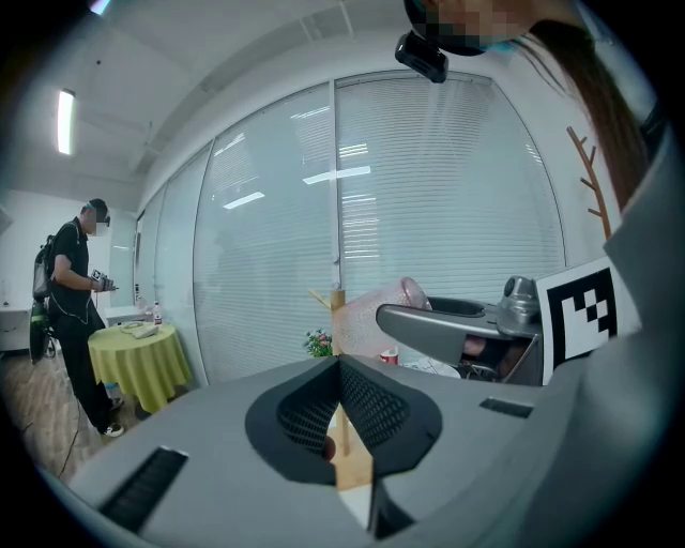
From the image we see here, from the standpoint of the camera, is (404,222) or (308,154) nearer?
(404,222)

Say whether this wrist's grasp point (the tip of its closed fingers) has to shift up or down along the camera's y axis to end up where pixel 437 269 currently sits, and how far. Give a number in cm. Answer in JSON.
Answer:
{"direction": "up", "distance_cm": 7.4}

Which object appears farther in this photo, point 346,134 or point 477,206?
point 346,134

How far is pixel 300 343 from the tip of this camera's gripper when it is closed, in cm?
65.0

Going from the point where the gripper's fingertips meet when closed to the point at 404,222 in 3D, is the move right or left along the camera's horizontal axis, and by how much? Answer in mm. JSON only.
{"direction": "right", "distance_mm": 224}

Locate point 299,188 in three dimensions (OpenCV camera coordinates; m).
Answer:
(-0.199, -0.394, 0.673)

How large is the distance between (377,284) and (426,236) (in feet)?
0.854

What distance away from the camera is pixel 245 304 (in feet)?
2.486

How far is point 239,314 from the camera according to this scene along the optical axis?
77.3 cm

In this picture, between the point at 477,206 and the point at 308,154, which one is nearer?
the point at 477,206

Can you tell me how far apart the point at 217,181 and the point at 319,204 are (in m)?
0.828

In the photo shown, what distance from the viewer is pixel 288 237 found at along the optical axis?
0.687 metres

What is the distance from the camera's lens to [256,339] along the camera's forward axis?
74.5 cm

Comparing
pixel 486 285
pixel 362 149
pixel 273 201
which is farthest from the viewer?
pixel 273 201

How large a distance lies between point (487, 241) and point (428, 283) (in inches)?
11.51

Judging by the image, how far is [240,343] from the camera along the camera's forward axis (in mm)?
778

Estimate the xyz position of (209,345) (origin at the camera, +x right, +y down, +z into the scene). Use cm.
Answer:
(-91.4, 48.3, 86.7)

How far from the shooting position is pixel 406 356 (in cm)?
55.0

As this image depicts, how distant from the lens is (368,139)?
59.9cm

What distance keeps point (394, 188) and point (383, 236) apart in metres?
0.200

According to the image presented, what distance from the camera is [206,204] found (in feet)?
2.813

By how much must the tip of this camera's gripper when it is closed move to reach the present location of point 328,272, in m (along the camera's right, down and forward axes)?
(-0.067, -0.063, 0.531)

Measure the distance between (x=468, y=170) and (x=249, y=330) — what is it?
126.4 cm

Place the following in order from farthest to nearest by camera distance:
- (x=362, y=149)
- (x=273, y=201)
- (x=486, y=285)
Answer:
(x=273, y=201) → (x=362, y=149) → (x=486, y=285)

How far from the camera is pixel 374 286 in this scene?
605 mm

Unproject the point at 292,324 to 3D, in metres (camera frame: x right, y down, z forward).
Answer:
(-0.224, 0.224, 0.687)

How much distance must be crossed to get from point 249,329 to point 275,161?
0.896m
